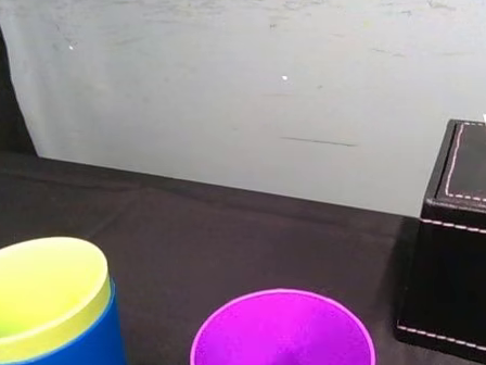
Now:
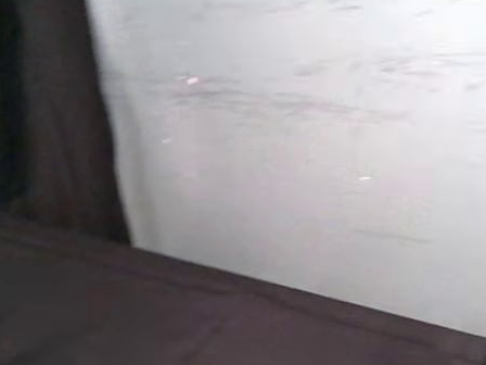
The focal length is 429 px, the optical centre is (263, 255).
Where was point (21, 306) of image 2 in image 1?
out of view
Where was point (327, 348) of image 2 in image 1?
[231, 233]
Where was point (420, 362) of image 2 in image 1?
[330, 240]
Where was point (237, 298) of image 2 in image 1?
[137, 194]
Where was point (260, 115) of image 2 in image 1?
[170, 8]
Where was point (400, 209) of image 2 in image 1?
[324, 110]
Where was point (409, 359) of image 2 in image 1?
[319, 238]
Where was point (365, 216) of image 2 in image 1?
[288, 121]
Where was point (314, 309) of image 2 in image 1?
[221, 199]
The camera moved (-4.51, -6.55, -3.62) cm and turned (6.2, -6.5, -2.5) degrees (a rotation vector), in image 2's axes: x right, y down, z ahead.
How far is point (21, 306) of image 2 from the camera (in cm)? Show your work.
In image 1: out of view, so can't triangulate
Depth by eye: about 48.4 cm
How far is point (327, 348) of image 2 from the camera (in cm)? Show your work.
In image 1: (231, 233)
Lens distortion: small
With the camera's turn undone = (231, 233) rotated by (-6.2, 6.5, 2.5) degrees = (280, 279)
Parallax in y = 279 - 348 = -69 px
Pixels from centre = 279 - 255 = 24 px
Depth = (focal length * move down - pixels from centre * move ahead) / parallax = (429 * (-6.55) - 24 * (-3.62)) / (-69) = (-2809.95 - (-86.88)) / (-69) = -2723.07 / (-69) = 39.5 cm
